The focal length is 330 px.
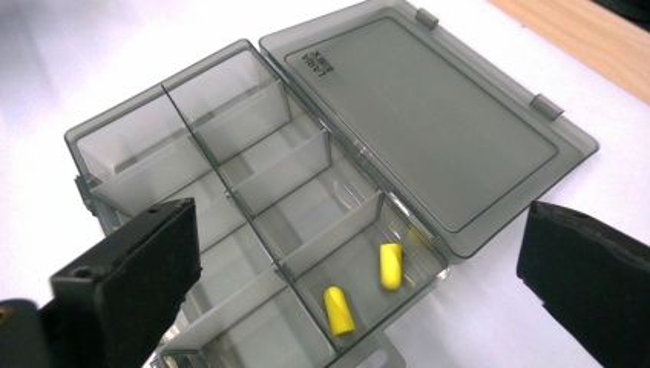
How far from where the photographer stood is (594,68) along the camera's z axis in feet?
0.84

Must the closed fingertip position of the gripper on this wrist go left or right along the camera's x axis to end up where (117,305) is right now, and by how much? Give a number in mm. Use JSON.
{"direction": "left", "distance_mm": 44}

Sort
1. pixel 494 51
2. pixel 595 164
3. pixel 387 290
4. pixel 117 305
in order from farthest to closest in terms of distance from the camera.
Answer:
pixel 494 51 > pixel 595 164 > pixel 387 290 > pixel 117 305

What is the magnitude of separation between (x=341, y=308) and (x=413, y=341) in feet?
0.14

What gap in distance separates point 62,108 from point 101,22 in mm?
102

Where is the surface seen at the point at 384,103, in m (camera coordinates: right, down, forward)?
(0.043, -0.058, 0.242)

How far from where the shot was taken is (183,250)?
78mm

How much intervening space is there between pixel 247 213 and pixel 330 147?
6.3 cm

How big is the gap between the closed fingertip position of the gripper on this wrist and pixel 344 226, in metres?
0.06

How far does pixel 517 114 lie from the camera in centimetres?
22.9

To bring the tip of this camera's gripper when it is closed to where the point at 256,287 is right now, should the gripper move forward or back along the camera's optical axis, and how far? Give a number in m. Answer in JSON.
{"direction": "forward", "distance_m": 0.050}

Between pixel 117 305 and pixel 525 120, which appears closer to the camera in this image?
pixel 117 305

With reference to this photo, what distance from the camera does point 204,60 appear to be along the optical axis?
0.22 meters

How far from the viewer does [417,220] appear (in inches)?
6.66

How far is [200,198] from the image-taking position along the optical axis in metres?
0.22

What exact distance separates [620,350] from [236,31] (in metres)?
0.31

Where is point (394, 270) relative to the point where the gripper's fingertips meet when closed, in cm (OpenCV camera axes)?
(2.9, 4.1, 6.8)

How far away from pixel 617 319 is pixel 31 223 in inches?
11.82

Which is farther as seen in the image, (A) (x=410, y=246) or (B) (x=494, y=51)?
(B) (x=494, y=51)

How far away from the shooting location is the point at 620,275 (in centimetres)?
6.2

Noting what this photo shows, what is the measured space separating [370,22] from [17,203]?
0.30 metres

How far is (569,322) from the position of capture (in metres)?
0.07

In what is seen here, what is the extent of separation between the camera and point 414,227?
0.17m

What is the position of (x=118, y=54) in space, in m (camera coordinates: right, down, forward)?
(-0.181, -0.114, 0.291)

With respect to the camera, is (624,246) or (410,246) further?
(410,246)

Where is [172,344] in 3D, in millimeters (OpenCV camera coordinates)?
(-68, 72, 148)

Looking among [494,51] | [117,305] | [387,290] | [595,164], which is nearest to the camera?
[117,305]
